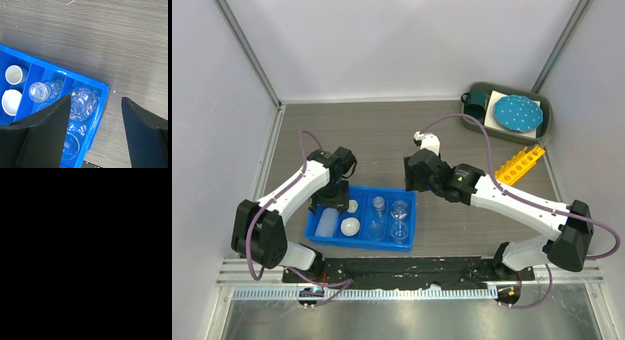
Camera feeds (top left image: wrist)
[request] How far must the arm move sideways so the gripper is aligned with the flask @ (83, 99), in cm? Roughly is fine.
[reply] Left: 3 cm.
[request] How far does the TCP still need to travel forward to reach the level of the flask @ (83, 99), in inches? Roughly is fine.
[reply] 3 in.
